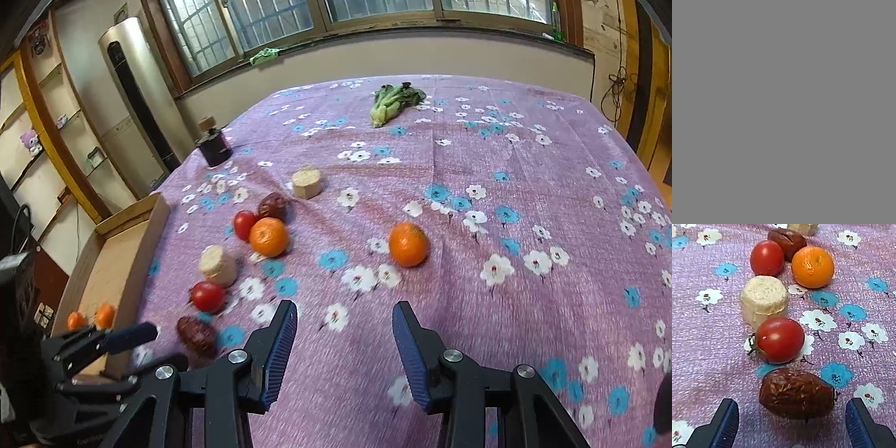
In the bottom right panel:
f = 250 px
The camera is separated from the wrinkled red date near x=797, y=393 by 13.3 centimeters.
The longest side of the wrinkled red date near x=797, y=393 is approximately 4.4 centimeters.
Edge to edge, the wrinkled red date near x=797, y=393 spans 2.9 centimeters.
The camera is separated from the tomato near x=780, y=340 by 14.9 centimeters.
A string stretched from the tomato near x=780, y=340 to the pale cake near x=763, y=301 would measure 3.0 centimeters.
